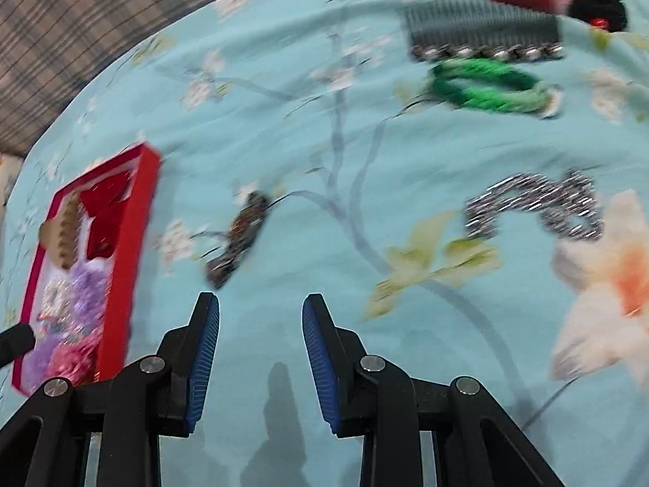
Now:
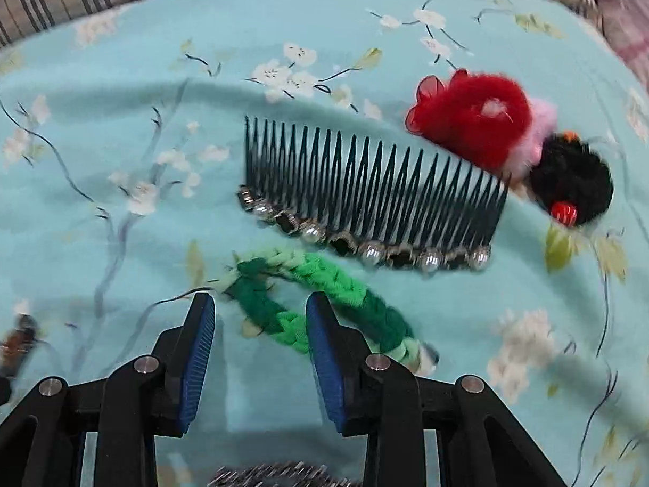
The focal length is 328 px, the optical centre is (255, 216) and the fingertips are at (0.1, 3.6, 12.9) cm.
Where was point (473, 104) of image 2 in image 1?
out of view
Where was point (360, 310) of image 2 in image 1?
[506, 75]
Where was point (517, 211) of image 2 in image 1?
[568, 24]
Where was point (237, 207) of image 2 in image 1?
[414, 60]
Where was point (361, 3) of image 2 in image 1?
out of view
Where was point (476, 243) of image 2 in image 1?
[551, 42]
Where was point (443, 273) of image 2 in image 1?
[540, 61]
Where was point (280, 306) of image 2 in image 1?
[462, 86]
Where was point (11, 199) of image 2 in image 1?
[205, 129]
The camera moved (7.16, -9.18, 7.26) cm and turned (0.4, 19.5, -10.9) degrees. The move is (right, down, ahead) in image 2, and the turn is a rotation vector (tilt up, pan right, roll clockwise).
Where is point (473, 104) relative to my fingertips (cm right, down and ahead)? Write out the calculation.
Match in image 1: out of view, so can't triangulate
Depth ≈ 11.7 cm
Right of the camera ≈ 9.8 cm
Down from the camera ≈ -5.1 cm
From the fingertips = (right, down, depth) - fingertips = (9.8, -5.1, 11.7) - (0.1, 3.6, 12.9) = (9.7, -8.7, -1.2) cm
Is that point where the fingertips would close? no
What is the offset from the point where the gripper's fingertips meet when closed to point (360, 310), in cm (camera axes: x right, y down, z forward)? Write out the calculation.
Match in image 1: (506, 75)
Lens distortion: too large to triangulate
Depth ≈ 11.4 cm
Right of the camera ≈ 3.9 cm
Down from the camera ≈ 3.5 cm
From the fingertips = (right, down, depth) - fingertips = (3.9, 3.5, 11.4) - (0.1, 3.6, 12.9) = (3.8, -0.1, -1.5) cm
Is that point where the fingertips would close? maybe
